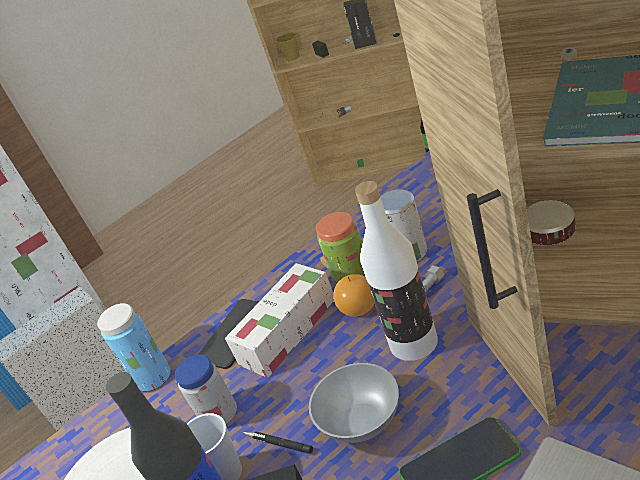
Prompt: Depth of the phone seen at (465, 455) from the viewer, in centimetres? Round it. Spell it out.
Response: ninety-six centimetres

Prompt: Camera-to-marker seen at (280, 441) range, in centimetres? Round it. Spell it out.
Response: one hundred six centimetres

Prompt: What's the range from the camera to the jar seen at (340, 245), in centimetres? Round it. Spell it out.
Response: one hundred twenty-four centimetres

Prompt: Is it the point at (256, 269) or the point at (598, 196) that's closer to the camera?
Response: the point at (598, 196)

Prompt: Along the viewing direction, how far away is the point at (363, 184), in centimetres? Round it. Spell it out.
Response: ninety-eight centimetres

